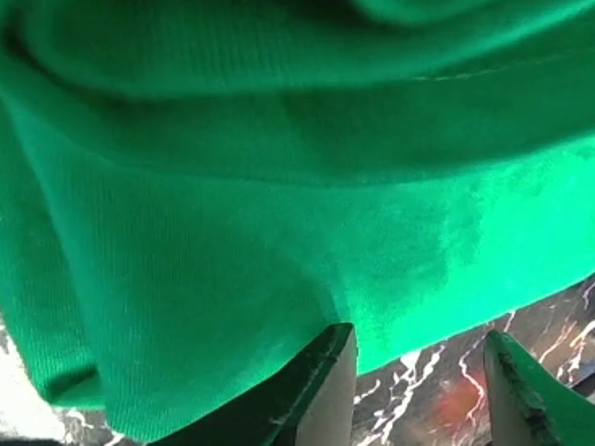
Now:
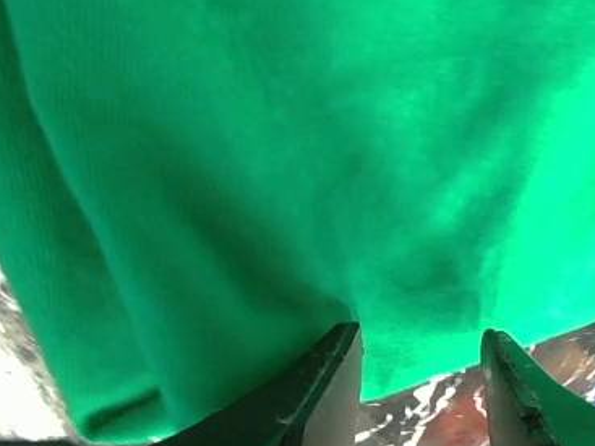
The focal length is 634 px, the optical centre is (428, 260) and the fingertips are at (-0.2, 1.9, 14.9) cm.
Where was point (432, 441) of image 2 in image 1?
[421, 407]
